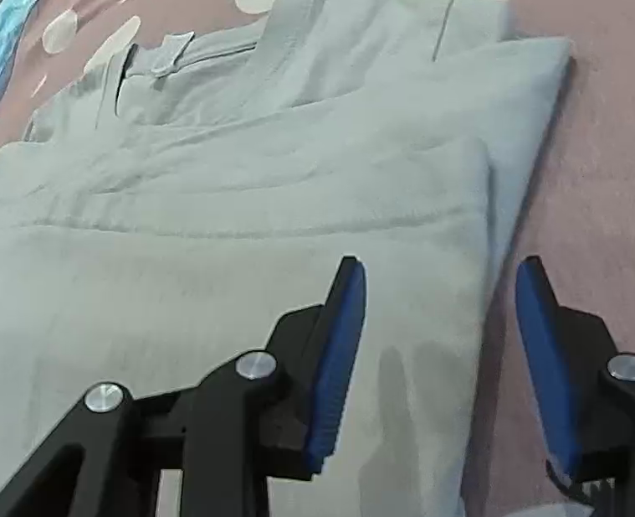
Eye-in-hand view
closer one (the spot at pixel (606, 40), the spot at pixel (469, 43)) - The spot at pixel (606, 40)
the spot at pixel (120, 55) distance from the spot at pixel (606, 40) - 14.2in
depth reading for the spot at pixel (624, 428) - 2.6in
